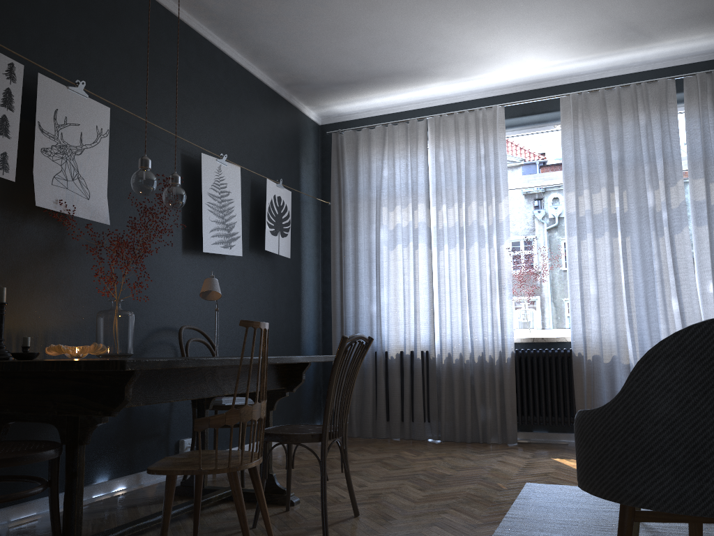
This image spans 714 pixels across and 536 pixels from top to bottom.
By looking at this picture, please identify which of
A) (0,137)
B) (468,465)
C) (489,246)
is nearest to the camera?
(0,137)

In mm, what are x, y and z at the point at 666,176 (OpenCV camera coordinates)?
(2310, -759, 4618)

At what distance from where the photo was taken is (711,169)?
4.51m

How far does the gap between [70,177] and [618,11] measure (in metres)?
3.62

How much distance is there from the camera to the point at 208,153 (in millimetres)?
4311

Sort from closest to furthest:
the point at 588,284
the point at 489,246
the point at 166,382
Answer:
the point at 166,382 < the point at 588,284 < the point at 489,246

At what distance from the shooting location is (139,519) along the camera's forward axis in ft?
8.42

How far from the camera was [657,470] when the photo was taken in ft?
4.80

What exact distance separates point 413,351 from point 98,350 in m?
3.04

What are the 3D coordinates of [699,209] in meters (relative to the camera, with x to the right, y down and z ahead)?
(2.52, -0.51, 4.54)

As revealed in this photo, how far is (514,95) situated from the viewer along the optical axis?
17.5 feet

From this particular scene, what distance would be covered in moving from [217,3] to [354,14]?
90cm

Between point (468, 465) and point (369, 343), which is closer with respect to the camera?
point (369, 343)

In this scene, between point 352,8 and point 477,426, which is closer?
point 352,8

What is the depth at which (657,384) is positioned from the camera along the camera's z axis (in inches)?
57.6

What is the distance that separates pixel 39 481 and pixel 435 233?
3.84 metres

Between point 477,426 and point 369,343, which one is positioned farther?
point 477,426

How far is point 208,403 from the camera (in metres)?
3.27

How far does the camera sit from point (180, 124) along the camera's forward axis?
13.2 feet

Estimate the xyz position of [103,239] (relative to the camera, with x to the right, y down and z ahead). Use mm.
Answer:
(-1291, -194, 3150)

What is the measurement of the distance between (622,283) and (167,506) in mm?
3792

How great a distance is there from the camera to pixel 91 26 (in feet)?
11.1

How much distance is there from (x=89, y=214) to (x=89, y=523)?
1.47 meters
